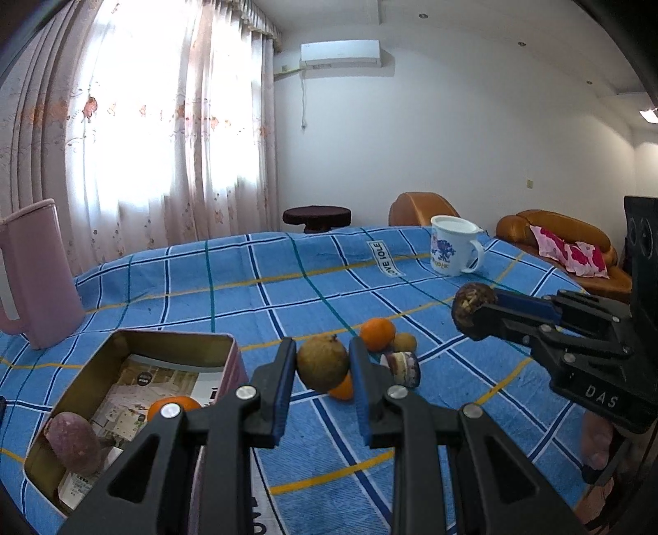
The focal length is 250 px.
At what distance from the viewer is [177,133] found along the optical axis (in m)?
1.022

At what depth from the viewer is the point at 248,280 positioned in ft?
1.293

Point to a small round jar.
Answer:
(402, 368)

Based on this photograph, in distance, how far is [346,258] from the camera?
44.6cm

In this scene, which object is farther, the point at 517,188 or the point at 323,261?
the point at 517,188

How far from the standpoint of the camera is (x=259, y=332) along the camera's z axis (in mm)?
281

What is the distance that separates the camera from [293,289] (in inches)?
14.93

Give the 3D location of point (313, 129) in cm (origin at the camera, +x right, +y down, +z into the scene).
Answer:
(-7.9, -154.5, 222.0)

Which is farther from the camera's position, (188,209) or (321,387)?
(188,209)

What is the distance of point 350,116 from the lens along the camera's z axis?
6.896 feet

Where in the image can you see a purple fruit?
(74, 443)

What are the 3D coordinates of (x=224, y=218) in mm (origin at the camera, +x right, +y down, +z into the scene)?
(-698, -452, 1676)

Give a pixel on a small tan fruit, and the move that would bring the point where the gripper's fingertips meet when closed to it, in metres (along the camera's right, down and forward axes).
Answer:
(404, 342), offset (0.084, 0.026, 0.108)

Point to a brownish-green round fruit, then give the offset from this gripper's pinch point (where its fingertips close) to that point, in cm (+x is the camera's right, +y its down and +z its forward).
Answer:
(323, 366), offset (0.1, 0.3, -2.4)

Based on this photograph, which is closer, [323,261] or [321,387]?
[321,387]

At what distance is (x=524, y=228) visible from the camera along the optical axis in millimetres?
1804

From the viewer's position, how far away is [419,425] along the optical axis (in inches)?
2.39

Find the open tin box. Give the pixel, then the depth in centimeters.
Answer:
[230, 358], 17.7 centimeters

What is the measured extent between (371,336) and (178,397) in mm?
186

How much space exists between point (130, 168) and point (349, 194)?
2010 millimetres

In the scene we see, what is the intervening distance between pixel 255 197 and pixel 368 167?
1.145 m

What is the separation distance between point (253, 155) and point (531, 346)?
228.9cm
